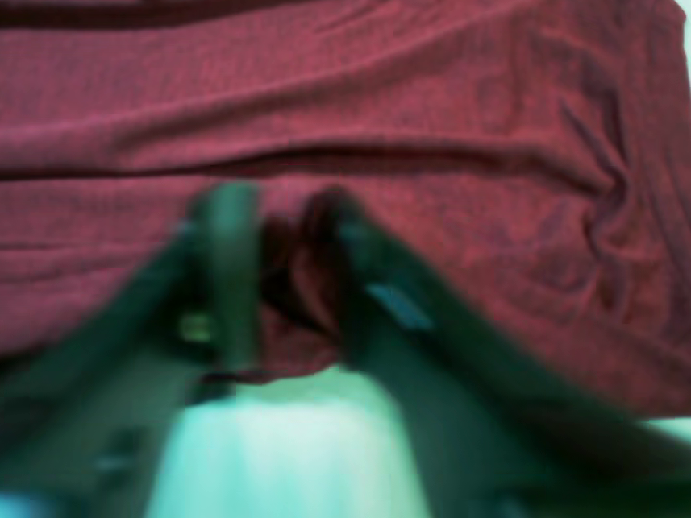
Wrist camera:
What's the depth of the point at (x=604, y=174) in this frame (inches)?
7 in.
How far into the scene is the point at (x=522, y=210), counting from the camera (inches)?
7 in.
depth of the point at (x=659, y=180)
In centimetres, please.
19 cm.
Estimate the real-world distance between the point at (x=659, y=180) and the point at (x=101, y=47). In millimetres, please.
258 mm.
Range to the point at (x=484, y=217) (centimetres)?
18 cm.
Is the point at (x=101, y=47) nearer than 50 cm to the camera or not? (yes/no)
Yes.
